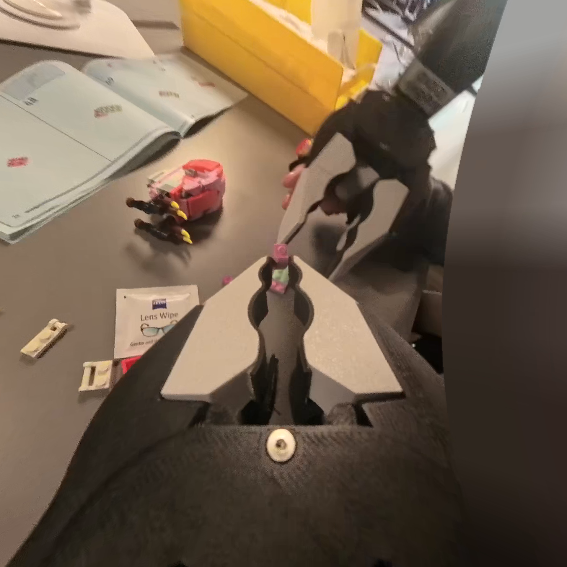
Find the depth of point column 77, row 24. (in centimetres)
Approximately 30.8 centimetres.
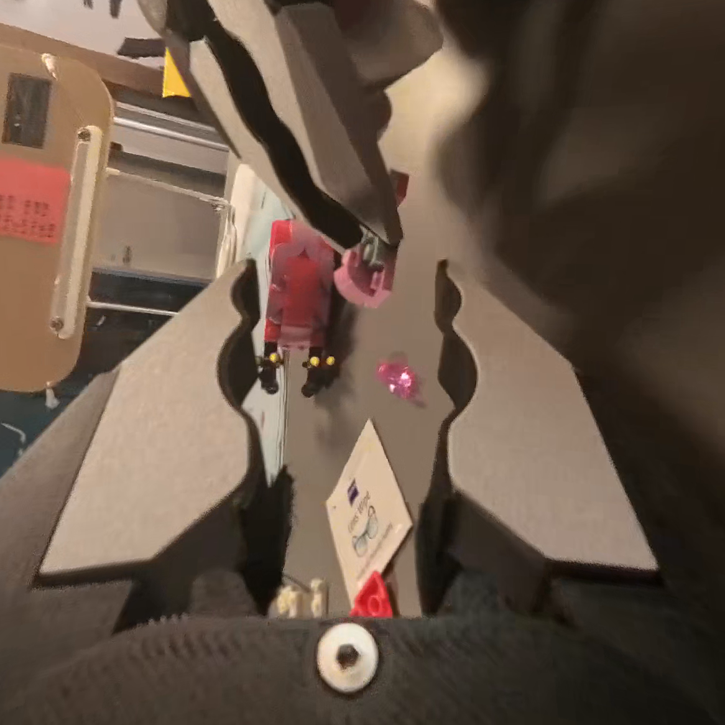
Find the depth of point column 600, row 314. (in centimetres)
Approximately 11.5 centimetres.
